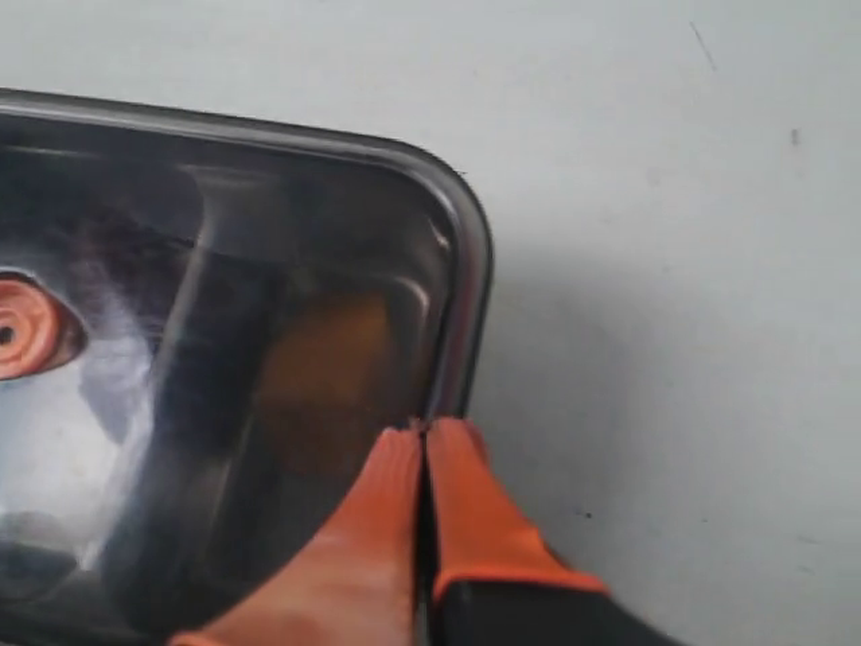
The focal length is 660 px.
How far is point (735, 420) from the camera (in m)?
0.23
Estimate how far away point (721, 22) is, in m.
0.30
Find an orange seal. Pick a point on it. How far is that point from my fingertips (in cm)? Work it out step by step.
Where the fingertips would meet: at (425, 470), depth ≈ 12.0 cm
Orange seal: at (28, 310), depth ≈ 19.0 cm
Ahead = object depth - fingertip depth = 19.0 - 12.0 = 7.0 cm
Right of the fingertips ≈ -11.3 cm
Down from the fingertips ≈ -2.8 cm
Straight-line distance = sqrt(ahead^2 + right^2 + down^2) = sqrt(7.0^2 + (-11.3)^2 + (-2.8)^2) = 13.6 cm
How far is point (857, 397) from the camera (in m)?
0.23
